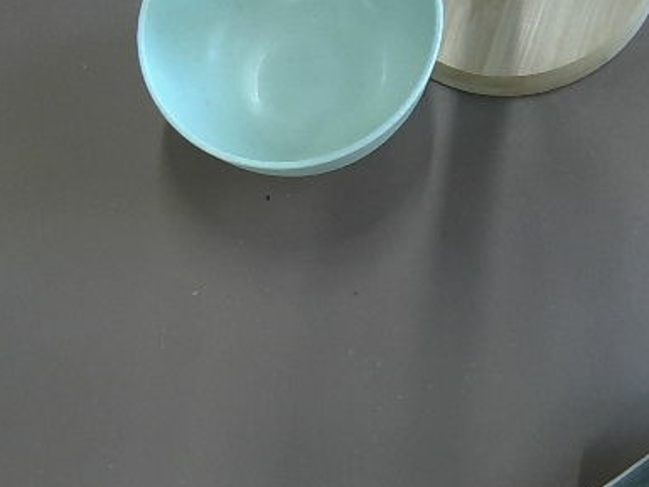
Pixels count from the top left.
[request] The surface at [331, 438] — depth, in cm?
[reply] Maybe 35.6 cm.
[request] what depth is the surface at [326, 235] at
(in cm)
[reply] The surface at [326, 235] sits about 38.1 cm away.
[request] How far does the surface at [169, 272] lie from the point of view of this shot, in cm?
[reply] Estimated at 39.0 cm.
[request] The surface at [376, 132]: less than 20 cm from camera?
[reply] no
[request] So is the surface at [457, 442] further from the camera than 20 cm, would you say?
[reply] yes
